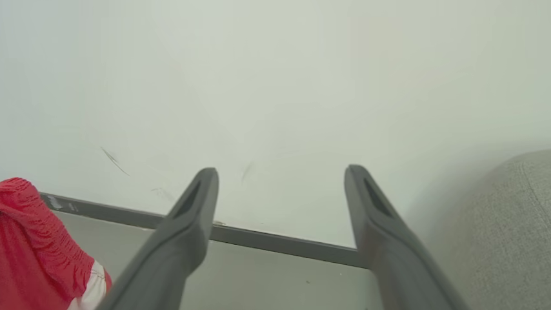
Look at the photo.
1. Give me the depth of the surface at [40, 221].
9.1 inches
2. Distance of the surface at [221, 255] from the lens?
24.0 inches
3. whats closer to the camera the surface at [189, 237] or the surface at [134, 194]
the surface at [189, 237]
4. Is the surface at [152, 219] nearer the camera than the surface at [419, 145] is? Return a boolean.
false
5. Find the depth of the surface at [51, 236].
9.5 inches
6. I want to know how far the surface at [40, 221] is from the surface at [221, 255].
16.2 inches
7. How much is the distance from the surface at [189, 237] to the surface at [51, 236]?
9.0 inches
